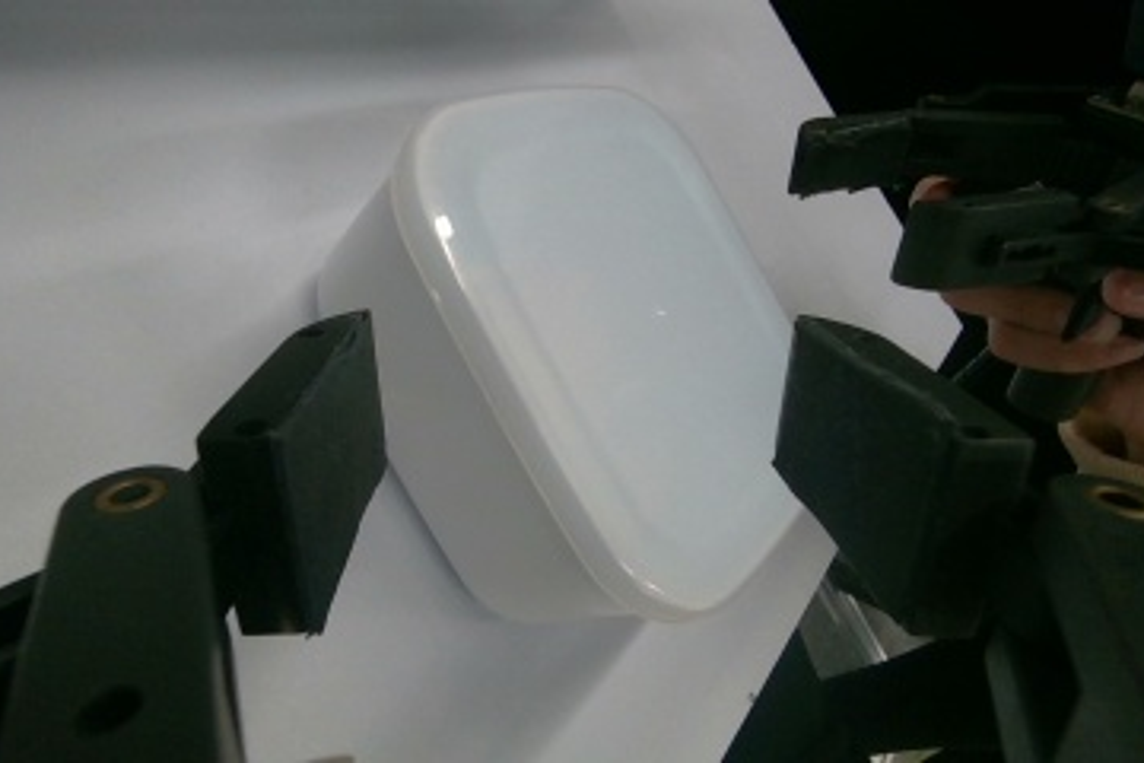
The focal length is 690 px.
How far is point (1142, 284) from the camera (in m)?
0.187
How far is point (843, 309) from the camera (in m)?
0.401
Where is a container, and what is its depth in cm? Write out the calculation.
Location: (579, 348)
Edge pixels: (432, 115), (714, 609)
Size in pixels = sqrt((714 - 432)^2 + (609 - 115)^2) = 569 px
Real size: about 11.6 cm
Depth = focal length * real size / size in pixels = 690 * 11.6 / 569 = 14.1 cm
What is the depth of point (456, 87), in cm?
25.1
